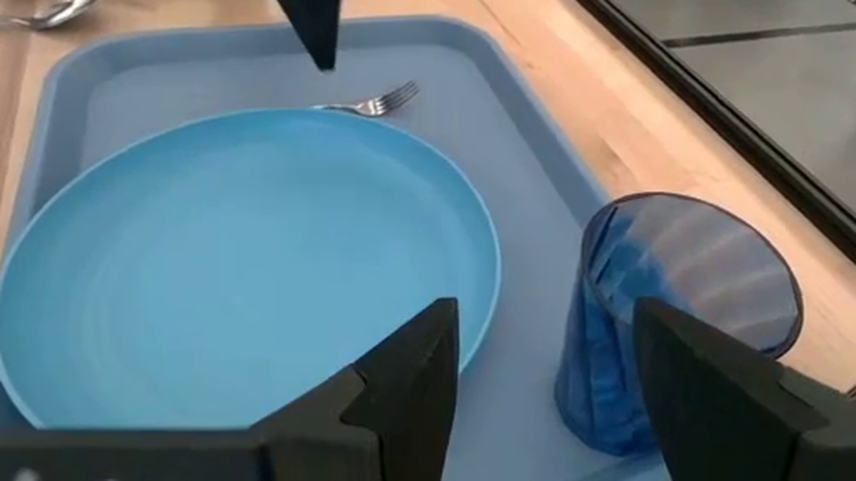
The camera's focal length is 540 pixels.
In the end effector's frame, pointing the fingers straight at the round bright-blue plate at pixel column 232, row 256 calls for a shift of 164 millimeters left and 75 millimeters down.
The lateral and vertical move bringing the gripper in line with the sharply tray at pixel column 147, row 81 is 283 millimeters left and 12 millimeters up.
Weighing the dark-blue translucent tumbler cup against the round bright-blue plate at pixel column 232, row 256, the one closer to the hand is the dark-blue translucent tumbler cup.
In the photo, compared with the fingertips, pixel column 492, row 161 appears higher.
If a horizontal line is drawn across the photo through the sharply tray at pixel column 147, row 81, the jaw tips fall below it.
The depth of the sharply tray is 424 millimeters.
